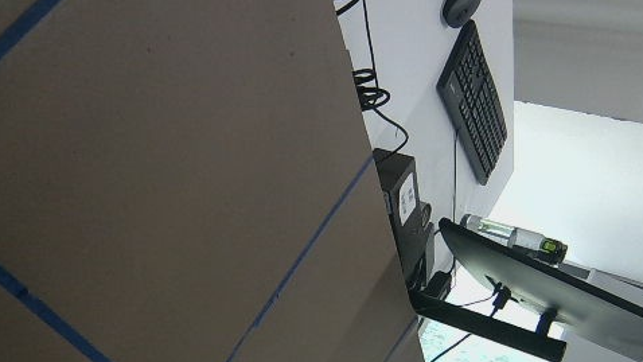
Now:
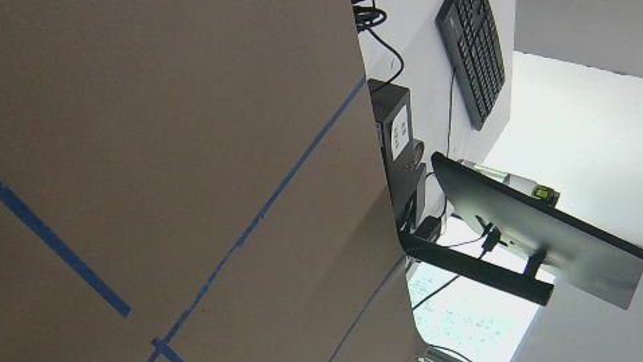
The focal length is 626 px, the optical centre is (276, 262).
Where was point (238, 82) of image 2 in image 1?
[252, 176]
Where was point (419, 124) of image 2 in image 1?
[424, 187]
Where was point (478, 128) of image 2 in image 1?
[482, 183]
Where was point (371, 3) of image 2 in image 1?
[375, 83]
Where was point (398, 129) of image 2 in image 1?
[405, 196]
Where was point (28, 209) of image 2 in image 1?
[56, 315]
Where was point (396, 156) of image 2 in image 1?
[404, 221]
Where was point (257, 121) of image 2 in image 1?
[270, 209]
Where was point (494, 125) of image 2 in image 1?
[498, 179]
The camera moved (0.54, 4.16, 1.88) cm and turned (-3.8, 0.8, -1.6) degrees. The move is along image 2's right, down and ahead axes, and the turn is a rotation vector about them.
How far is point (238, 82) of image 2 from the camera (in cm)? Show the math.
Match in image 1: (252, 176)
Lens distortion: small
With the camera's turn undone = (252, 176) rotated by (3.8, -0.8, 1.6) degrees = (246, 132)
Shift in y = 132 - 82 = 50 px
Pixels from centre = 132 - 262 = -130 px
Depth = (focal length * move down - pixels from centre * move ahead) / shift = (626 * 4.16 - (-130) * 1.88) / 50 = (2604.16 - (-244.4)) / 50 = 2848.56 / 50 = 57.0 cm
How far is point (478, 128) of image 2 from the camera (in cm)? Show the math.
Match in image 1: (482, 183)
Lens distortion: small
With the camera's turn undone = (482, 183) rotated by (3.8, -0.8, 1.6) degrees = (477, 147)
Shift in y = 147 - 128 = 19 px
Pixels from centre = 147 - 262 = -115 px
Depth = (focal length * move down - pixels from centre * move ahead) / shift = (626 * 4.16 - (-115) * 1.88) / 19 = (2604.16 - (-216.2)) / 19 = 2820.36 / 19 = 148.4 cm
